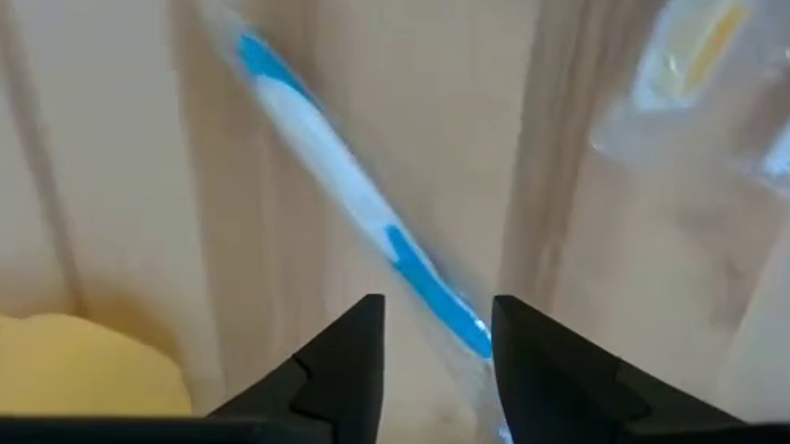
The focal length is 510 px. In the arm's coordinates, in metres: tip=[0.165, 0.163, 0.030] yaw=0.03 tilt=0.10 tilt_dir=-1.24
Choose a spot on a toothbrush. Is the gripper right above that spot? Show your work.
Toothbrush: at (288, 102)
Going straight down, the gripper lands at: (424, 228)
Offset right in the picture ~ -0.036 m
Offset up in the picture ~ 0.037 m
Picture right, in the arm's axes = (cos(yaw), sin(yaw)) = (cos(0.03), sin(0.03)) = (1.000, 0.030)
Picture up, in the arm's axes = (-sin(yaw), cos(yaw)) = (-0.030, 1.000)
Move = offset right * picture right + offset up * picture up = -0.036 * (1.000, 0.030) + 0.037 * (-0.030, 1.000) = (-0.037, 0.036) m
New position = tip + move = (0.165, 0.163) + (-0.037, 0.036) = (0.128, 0.199) m
Distance to move = sqrt((-0.037)**2 + 0.036**2) = 0.052 m
Lined up (within 0.02 m)? 0.052 >= 0.02, so no
